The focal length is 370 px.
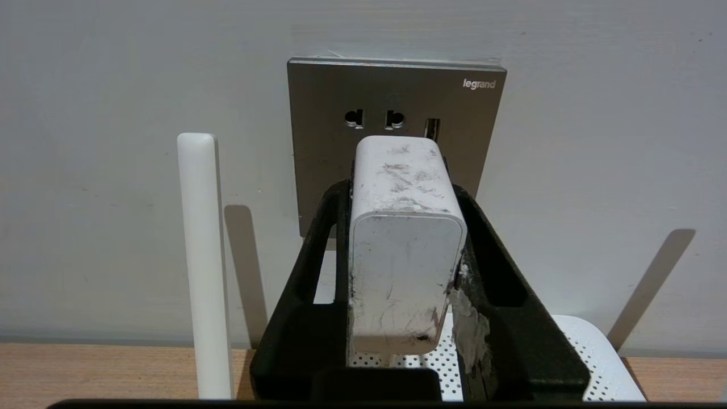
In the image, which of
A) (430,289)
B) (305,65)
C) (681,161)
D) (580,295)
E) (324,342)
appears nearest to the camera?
(324,342)

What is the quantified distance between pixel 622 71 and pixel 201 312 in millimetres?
198

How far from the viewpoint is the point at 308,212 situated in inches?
6.99

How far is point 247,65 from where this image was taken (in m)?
0.15

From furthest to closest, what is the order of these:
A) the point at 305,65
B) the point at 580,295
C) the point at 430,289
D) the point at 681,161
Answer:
the point at 580,295
the point at 681,161
the point at 305,65
the point at 430,289

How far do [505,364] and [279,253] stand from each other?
0.15m

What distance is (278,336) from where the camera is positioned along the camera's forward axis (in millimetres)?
76

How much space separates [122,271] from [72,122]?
0.295 ft

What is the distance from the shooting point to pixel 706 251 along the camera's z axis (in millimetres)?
208

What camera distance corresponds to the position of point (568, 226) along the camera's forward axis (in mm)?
195

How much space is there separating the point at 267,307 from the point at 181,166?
0.402 feet

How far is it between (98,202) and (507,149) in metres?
0.20

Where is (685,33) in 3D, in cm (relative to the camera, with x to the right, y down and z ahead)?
(12.8, -6.9, 14.4)

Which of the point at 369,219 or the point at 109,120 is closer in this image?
the point at 369,219

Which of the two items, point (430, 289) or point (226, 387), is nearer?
point (430, 289)

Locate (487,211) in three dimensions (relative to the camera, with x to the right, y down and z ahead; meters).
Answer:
(0.065, 0.001, 0.189)

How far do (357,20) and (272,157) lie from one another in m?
0.07

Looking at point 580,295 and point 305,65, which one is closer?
point 305,65

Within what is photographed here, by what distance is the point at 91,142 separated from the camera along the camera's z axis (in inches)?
6.60

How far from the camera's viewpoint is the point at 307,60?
141 millimetres

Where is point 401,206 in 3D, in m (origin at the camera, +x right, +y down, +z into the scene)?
(0.010, -0.001, 0.096)

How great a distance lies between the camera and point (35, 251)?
204 mm

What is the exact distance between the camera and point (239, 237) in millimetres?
198
